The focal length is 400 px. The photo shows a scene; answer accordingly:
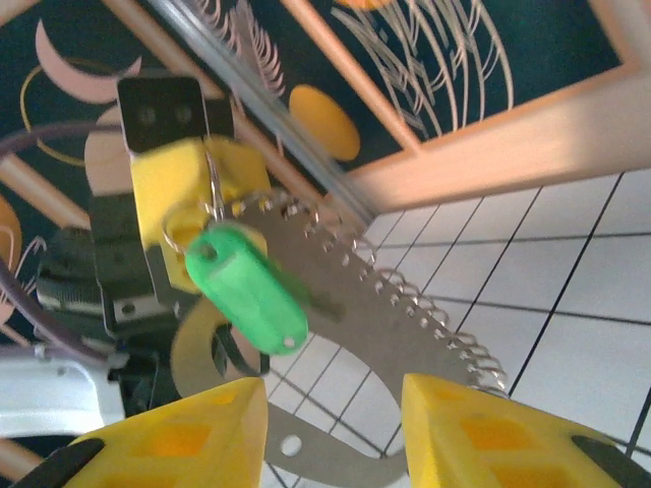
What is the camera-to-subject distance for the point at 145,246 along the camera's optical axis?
13.8 centimetres

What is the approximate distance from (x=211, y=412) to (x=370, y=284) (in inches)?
3.29

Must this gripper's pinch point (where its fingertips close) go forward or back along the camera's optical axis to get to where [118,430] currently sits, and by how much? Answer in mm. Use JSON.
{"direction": "back", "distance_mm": 26}

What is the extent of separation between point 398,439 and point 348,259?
1.134 ft

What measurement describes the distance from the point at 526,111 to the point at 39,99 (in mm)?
770

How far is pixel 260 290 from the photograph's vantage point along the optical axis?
0.12 meters

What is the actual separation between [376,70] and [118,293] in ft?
1.77

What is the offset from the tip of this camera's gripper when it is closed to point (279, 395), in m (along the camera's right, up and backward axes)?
(-0.077, -0.207, -0.562)

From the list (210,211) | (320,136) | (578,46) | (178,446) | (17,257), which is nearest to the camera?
(178,446)

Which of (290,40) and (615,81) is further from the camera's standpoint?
(290,40)

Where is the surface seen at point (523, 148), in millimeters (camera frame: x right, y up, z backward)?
(271, 136, -547)

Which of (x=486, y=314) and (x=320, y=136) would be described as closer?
(x=486, y=314)

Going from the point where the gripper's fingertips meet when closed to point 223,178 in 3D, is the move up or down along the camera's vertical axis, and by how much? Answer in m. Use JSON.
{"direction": "up", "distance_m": 0.057}

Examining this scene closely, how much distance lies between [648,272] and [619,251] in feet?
0.13

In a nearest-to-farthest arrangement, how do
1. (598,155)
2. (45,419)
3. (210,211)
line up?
(210,211) → (45,419) → (598,155)

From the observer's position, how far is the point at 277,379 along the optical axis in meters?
0.70

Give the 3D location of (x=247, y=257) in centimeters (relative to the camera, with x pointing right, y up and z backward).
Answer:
(-2.3, -0.3, -12.2)

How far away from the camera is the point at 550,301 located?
40.3cm

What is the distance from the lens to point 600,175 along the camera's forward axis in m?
0.50

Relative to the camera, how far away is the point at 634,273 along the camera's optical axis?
0.36 m

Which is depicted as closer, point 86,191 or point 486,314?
point 486,314

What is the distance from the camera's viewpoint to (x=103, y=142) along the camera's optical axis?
72.5 cm

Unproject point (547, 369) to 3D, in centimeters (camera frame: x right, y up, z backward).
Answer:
(19.7, -10.7, -35.3)

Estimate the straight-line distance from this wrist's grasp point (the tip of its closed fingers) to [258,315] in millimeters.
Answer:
45

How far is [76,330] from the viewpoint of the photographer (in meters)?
0.26

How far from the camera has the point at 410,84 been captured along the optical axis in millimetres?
587

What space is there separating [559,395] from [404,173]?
50.9 centimetres
